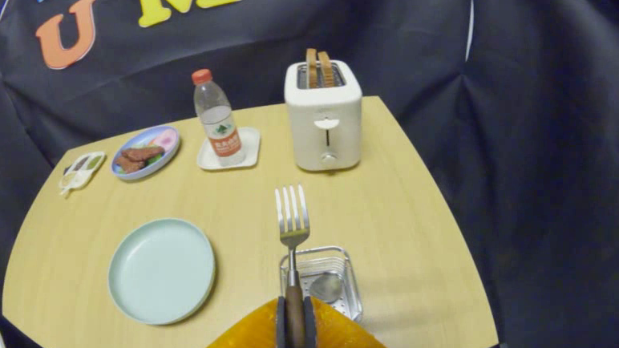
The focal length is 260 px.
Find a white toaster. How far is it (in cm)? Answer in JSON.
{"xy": [323, 108], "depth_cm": 36.8}
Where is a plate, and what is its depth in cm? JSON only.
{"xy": [163, 258], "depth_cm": 37.4}
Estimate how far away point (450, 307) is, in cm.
26.2
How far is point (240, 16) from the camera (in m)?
0.57
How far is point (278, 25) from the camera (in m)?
0.61
